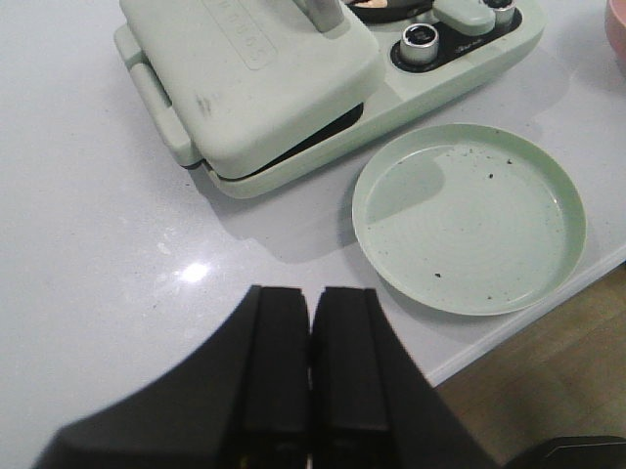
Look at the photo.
Q1. Depth to the spot at column 373, row 454, please. No need to be exact. Use a full sentence.
A1. Seen from the camera, the spot at column 373, row 454 lies at a depth of 7 centimeters.

Q2. Any idea how far the spot at column 137, row 440 is from the spot at column 252, row 390? No need to be exact. Use a full sentence.
A2. The Euclidean distance from the spot at column 137, row 440 to the spot at column 252, row 390 measures 2 centimeters.

Q3. the spot at column 137, row 440 further than 10 centimeters from cam
A3. No.

Q4. The spot at column 417, row 218 — depth? No need to be exact. Use a full sentence.
A4. The spot at column 417, row 218 is at a depth of 41 centimeters.

Q5. Give me the direct distance from the spot at column 514, row 401 to the spot at column 354, row 166. No need to be exact. Use a full sentence.
A5. The straight-line distance between the spot at column 514, row 401 and the spot at column 354, row 166 is 81 centimeters.

Q6. From this vantage point, how far off is the spot at column 449, row 95? No need to be exact. Use a full sentence.
A6. The z-distance from the camera to the spot at column 449, row 95 is 45 centimeters.

